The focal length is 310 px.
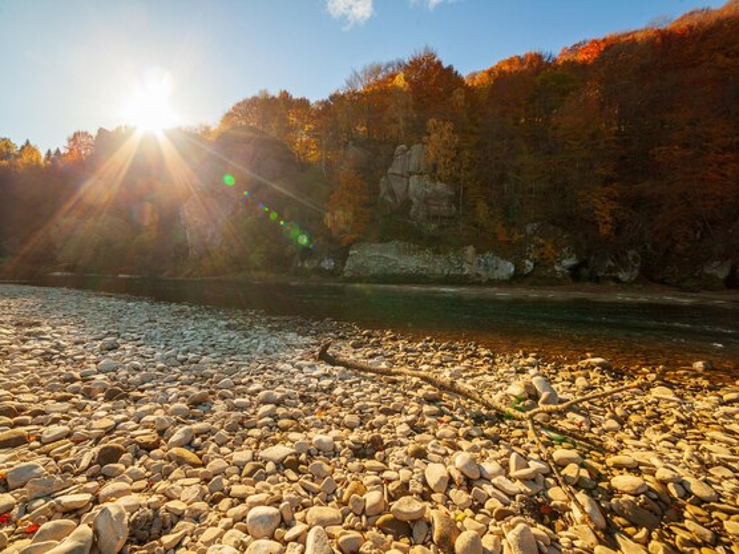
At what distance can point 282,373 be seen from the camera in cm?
716

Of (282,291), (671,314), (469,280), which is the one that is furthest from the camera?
(469,280)

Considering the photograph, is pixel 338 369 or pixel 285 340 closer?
pixel 338 369

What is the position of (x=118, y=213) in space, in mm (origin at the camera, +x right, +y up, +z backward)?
(-51582, 13156, -60440)

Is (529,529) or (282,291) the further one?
(282,291)

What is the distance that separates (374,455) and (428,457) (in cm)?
71

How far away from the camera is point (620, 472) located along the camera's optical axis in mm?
4045

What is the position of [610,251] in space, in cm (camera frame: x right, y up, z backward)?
(2438, 260, -3299)

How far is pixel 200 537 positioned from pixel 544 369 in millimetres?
8359

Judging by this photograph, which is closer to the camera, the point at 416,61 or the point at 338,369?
the point at 338,369

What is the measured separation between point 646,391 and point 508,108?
1761 inches

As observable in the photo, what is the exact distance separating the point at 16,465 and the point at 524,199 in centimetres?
4130

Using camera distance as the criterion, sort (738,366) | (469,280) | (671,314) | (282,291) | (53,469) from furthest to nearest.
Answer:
1. (469,280)
2. (282,291)
3. (671,314)
4. (738,366)
5. (53,469)

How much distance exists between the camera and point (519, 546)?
2.69 meters

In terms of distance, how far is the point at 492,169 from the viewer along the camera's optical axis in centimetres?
3828

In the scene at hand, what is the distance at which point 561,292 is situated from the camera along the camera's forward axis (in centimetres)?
2831

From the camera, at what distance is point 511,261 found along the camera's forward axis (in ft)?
112

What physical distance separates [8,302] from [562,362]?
2624 cm

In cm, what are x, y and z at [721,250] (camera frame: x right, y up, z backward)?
(3084, 237, -2916)

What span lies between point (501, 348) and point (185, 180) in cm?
6511

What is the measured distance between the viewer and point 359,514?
309cm

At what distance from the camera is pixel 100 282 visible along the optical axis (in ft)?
121

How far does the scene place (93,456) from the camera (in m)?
3.47
